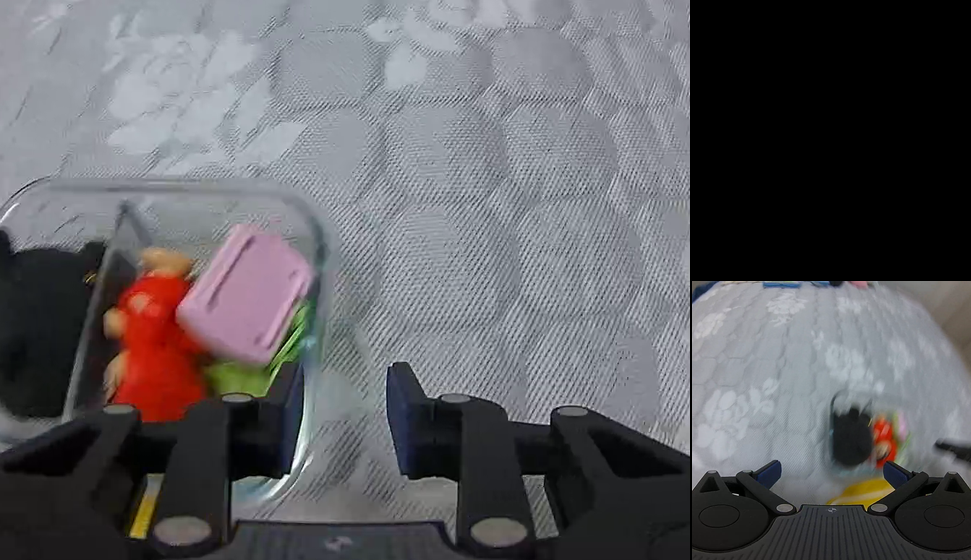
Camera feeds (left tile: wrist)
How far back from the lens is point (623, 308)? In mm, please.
The depth of point (623, 308) is 247 mm.

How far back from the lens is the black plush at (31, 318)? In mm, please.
The depth of the black plush at (31, 318) is 214 mm.

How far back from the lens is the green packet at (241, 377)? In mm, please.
The depth of the green packet at (241, 377) is 232 mm.

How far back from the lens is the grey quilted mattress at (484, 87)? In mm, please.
The depth of the grey quilted mattress at (484, 87) is 316 mm.

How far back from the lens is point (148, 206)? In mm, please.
The depth of point (148, 206) is 303 mm.

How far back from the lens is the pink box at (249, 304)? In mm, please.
The depth of the pink box at (249, 304) is 227 mm.

